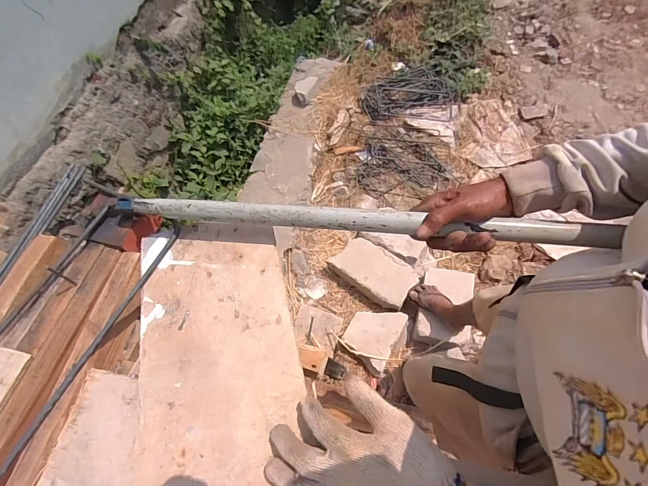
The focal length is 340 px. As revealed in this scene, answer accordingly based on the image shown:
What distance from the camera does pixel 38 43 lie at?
147.0 cm

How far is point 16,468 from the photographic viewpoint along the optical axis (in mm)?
399

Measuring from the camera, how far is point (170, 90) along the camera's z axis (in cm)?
207.9

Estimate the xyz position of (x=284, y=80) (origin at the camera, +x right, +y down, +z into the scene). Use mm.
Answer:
(-288, -1189, 2491)

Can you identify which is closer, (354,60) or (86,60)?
(86,60)

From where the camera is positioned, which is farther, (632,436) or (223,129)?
(223,129)

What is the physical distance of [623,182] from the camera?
37.3cm

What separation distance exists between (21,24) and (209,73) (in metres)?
0.989

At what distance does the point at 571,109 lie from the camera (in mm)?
1960

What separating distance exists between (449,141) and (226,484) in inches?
74.36

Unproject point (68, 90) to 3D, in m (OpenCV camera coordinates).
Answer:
(-1.197, -0.715, 1.592)

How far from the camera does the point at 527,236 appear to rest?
16.33 inches

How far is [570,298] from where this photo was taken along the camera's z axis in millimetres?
255

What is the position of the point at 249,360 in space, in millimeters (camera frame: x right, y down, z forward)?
(-92, 146, 421)

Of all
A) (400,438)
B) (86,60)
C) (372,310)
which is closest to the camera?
(400,438)

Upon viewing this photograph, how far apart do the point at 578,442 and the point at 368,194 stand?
1.560m

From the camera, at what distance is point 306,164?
6.072ft

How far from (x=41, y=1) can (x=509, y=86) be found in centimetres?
240.4

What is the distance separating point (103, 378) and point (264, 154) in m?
1.616

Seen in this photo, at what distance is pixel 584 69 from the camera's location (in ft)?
6.889

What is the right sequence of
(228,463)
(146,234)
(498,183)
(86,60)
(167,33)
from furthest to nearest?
(167,33) → (86,60) → (146,234) → (498,183) → (228,463)

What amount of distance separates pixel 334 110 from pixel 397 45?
0.632 meters

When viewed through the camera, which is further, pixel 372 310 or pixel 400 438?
pixel 372 310
